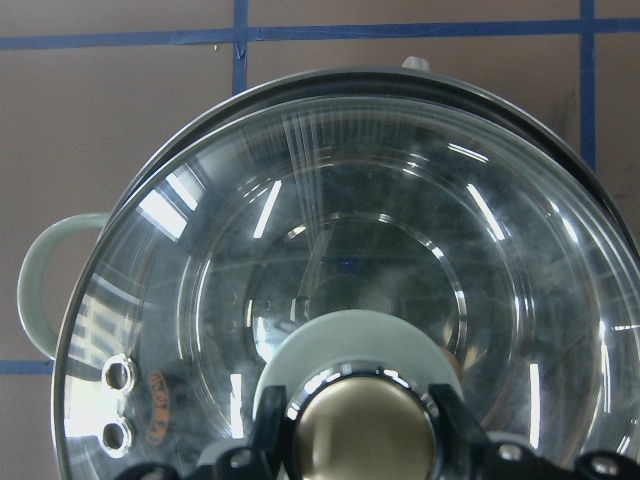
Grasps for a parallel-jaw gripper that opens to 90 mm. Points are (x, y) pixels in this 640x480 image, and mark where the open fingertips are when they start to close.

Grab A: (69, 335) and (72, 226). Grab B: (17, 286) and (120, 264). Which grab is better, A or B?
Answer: B

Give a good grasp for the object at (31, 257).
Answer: [[69, 361], [72, 200]]

